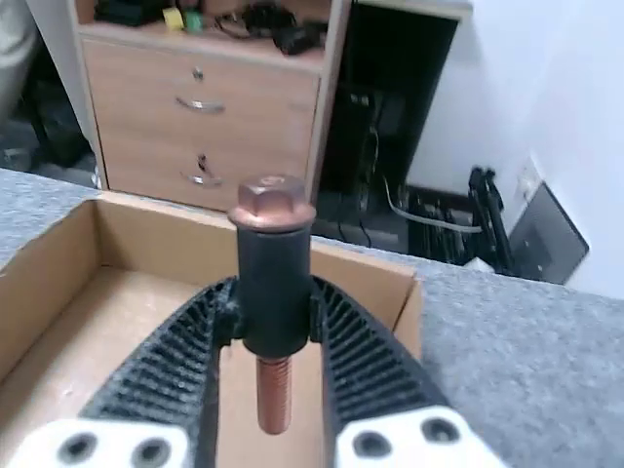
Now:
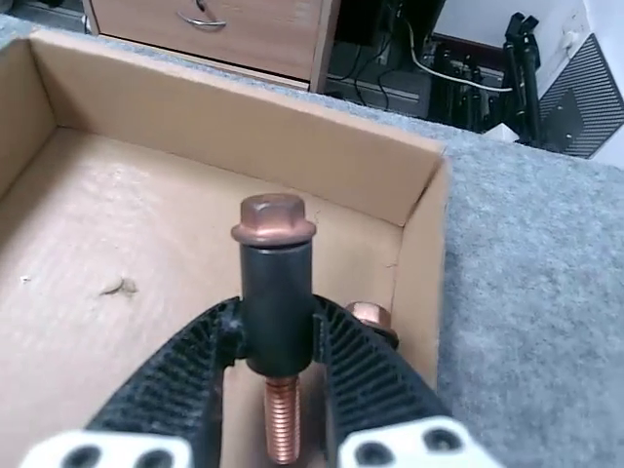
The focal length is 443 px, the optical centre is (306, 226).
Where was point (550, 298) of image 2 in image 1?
[522, 400]
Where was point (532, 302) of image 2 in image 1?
[507, 404]
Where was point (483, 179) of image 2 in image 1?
[453, 300]
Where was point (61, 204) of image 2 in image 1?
[101, 328]
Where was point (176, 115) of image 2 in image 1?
[202, 253]
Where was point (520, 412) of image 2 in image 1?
out of view
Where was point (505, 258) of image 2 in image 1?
[479, 366]
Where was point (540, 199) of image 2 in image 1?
[502, 314]
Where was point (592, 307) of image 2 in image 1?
[559, 406]
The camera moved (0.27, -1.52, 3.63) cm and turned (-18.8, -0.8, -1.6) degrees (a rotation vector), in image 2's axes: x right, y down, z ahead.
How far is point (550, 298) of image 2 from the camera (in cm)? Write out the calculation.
Same point in image 1: (522, 400)
Lens distortion: small
Corrected for the turn = (522, 400) rotated by (18.8, 0.8, 1.6) degrees = (511, 253)
Parallax in y = 253 - 298 = -45 px
Pixels from centre = 253 - 226 = 27 px
Depth = (focal length * move down - pixels from centre * move ahead) / parallax = (443 * (-1.52) - 27 * 3.63) / (-45) = (-673.36 - 98.01) / (-45) = -771.37 / (-45) = 17.1 cm
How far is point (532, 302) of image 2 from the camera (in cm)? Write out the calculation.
Same point in image 1: (507, 404)
Lens distortion: small
Corrected for the turn = (507, 404) rotated by (18.8, 0.8, 1.6) degrees = (497, 256)
Parallax in y = 256 - 302 = -46 px
Pixels from centre = 256 - 226 = 30 px
Depth = (focal length * move down - pixels from centre * move ahead) / parallax = (443 * (-1.52) - 30 * 3.63) / (-46) = (-673.36 - 108.9) / (-46) = -782.26 / (-46) = 17.0 cm
